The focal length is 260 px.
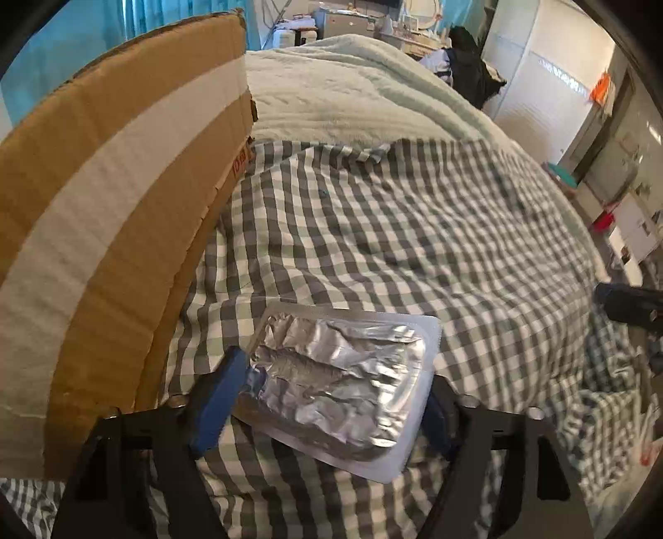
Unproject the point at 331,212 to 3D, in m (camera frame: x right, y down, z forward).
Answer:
(0.006, -0.059, 0.211)

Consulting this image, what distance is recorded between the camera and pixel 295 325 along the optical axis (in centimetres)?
12.0

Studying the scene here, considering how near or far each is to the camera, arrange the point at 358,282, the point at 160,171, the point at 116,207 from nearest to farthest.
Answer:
the point at 116,207 < the point at 160,171 < the point at 358,282

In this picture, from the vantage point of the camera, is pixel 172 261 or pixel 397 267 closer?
pixel 172 261

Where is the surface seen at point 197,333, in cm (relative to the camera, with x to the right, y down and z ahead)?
(-7.4, 3.0, 13.2)

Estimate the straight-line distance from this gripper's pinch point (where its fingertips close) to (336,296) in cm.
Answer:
3.2

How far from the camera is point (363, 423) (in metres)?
0.085

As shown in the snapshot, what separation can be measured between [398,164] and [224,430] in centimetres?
28.3

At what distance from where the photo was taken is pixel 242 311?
0.455 ft

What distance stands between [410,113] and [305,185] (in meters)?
0.230

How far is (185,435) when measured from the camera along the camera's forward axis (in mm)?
58

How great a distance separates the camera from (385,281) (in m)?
0.173

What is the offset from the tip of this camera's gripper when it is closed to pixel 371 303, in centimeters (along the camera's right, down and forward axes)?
(3.0, -2.1, 2.4)

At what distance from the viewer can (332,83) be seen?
1.017 feet

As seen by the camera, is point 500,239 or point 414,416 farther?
point 500,239

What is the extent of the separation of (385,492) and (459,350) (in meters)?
0.106

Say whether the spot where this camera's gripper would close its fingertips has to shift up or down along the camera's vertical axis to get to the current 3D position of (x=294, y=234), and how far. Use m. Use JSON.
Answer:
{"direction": "up", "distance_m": 0.070}

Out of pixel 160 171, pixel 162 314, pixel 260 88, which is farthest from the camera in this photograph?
pixel 260 88

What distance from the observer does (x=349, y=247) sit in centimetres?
19.1

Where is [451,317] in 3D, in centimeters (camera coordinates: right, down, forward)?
(8.9, 2.5, 16.0)

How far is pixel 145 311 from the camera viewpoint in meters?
0.102

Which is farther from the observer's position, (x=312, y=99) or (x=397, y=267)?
(x=312, y=99)

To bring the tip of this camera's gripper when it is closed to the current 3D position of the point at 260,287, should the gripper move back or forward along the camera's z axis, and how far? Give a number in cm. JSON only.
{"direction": "forward", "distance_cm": 2.6}

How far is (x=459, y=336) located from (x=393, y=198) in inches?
5.77

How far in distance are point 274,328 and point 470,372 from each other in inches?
5.20

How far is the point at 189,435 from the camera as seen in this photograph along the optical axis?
0.059m

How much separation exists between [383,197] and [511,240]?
5.91 inches
